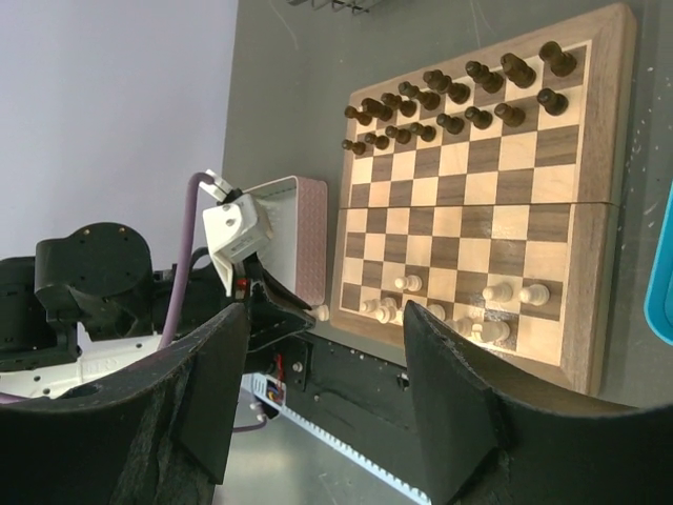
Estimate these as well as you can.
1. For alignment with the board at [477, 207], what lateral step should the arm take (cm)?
12.9 centimetres right
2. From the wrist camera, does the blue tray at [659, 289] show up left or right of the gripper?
Right
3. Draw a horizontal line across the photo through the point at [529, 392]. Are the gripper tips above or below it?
Above
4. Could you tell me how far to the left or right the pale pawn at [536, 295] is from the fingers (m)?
0.152 metres right
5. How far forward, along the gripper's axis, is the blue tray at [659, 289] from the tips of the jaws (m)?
0.067 metres
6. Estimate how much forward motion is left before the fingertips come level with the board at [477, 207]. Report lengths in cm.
18.4 centimetres
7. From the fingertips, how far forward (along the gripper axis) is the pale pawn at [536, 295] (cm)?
9.1 centimetres
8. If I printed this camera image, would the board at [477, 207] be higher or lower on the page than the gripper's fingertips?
Higher
